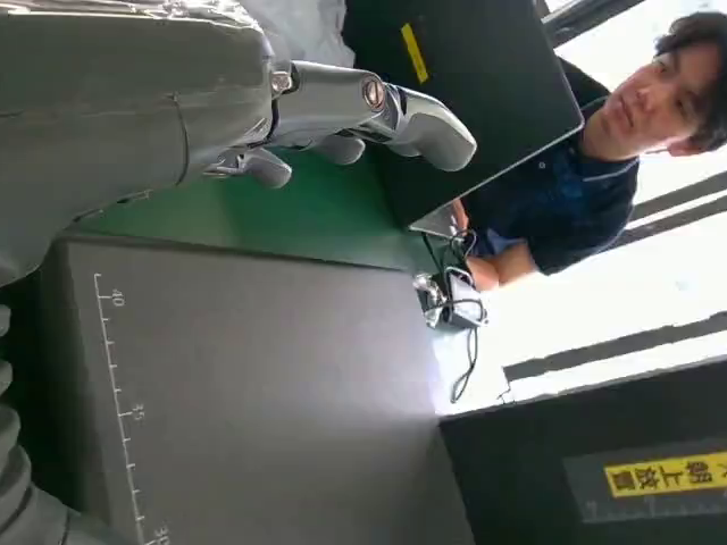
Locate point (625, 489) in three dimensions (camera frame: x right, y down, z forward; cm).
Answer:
(18.0, 15.0, 33.6)

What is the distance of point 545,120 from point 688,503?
0.320m

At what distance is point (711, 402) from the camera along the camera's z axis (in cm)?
31.9

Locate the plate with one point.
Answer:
(261, 387)

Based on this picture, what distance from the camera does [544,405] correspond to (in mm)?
369

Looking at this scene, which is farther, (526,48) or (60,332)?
(526,48)

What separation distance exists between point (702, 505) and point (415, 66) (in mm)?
462

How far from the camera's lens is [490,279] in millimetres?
967

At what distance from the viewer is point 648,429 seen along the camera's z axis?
33.4cm

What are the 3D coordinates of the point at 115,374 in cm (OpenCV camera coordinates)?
(-9.8, 4.0, 18.9)

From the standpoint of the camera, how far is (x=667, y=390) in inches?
13.06

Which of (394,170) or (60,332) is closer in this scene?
(60,332)

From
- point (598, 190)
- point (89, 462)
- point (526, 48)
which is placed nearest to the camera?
point (89, 462)

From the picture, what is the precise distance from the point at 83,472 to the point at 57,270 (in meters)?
0.077

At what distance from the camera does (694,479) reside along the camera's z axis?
31.8 cm

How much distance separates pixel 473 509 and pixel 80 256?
0.345 meters

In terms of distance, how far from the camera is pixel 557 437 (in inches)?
14.24

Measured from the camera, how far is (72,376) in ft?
0.584
